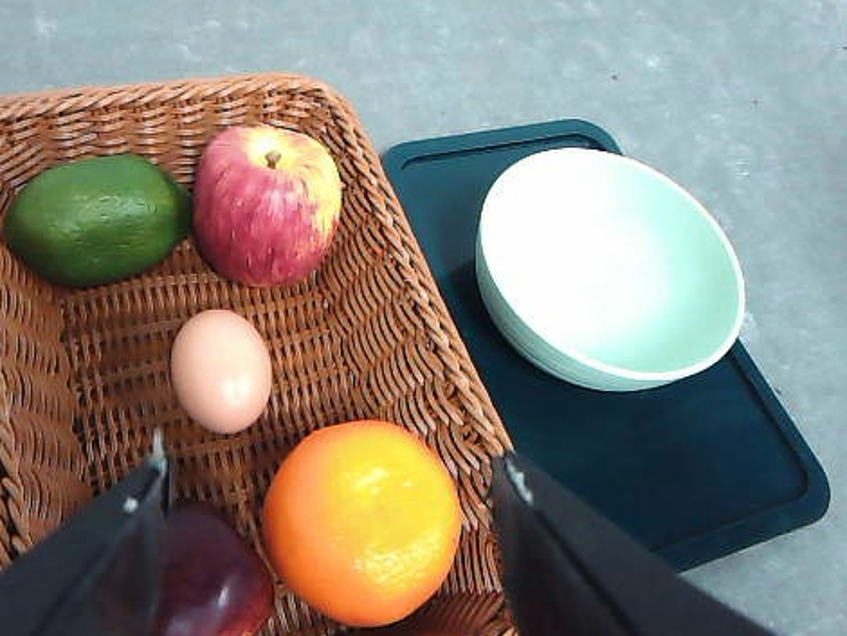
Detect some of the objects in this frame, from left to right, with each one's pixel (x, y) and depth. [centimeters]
- green avocado: [96, 220]; 35.9 cm
- brown egg: [220, 364]; 34.6 cm
- red apple: [267, 206]; 36.2 cm
- orange fruit: [363, 519]; 30.1 cm
- light green bowl: [602, 271]; 46.6 cm
- dark green tray: [705, 467]; 42.0 cm

